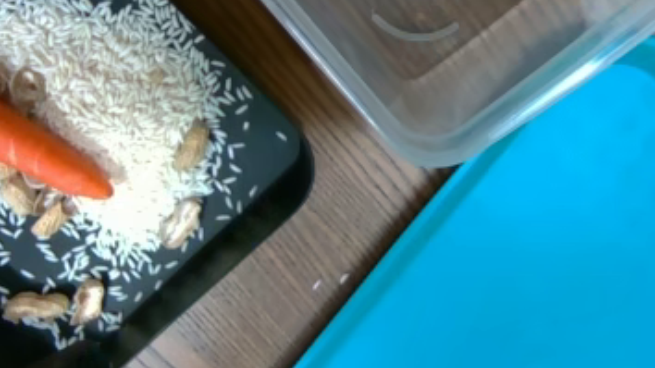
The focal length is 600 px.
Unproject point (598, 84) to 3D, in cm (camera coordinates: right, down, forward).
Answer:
(12.3, -4.5, 26.0)

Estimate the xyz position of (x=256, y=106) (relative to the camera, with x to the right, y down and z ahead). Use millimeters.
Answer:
(-31, -35, 274)

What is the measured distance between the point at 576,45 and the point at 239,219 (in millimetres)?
175

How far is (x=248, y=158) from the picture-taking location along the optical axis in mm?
282

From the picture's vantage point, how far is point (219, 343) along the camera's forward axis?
31.5 cm

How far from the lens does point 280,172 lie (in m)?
0.285

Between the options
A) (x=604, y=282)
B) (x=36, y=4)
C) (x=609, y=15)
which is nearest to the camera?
(x=609, y=15)

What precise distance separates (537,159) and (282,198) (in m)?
0.120

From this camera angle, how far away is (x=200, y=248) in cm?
29.7

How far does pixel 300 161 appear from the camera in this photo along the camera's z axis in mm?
283

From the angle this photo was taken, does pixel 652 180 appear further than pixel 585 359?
No

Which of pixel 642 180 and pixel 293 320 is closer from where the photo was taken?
pixel 642 180

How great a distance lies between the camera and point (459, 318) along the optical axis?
30.0cm

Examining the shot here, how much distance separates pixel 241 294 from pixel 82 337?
8.1cm

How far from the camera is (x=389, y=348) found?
30.7cm

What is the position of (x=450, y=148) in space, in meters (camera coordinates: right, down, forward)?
(0.037, -0.011, 0.179)

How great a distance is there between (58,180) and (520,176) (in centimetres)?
20.2

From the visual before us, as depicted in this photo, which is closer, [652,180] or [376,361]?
[652,180]

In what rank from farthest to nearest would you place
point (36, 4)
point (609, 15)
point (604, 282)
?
1. point (604, 282)
2. point (36, 4)
3. point (609, 15)

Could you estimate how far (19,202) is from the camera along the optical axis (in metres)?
0.284

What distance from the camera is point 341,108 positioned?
276 mm

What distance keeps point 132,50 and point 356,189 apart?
115 mm

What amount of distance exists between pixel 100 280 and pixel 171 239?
0.140 feet
